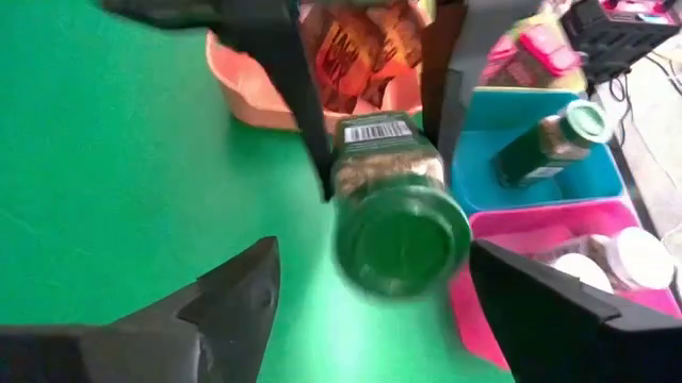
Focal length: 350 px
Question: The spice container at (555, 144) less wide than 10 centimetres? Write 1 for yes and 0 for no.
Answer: 1

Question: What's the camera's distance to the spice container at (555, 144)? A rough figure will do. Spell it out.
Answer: Thirty-two centimetres

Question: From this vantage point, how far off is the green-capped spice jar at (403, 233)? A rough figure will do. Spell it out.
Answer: Ten centimetres

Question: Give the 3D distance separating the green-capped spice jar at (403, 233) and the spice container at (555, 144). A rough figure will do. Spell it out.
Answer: Twenty-nine centimetres

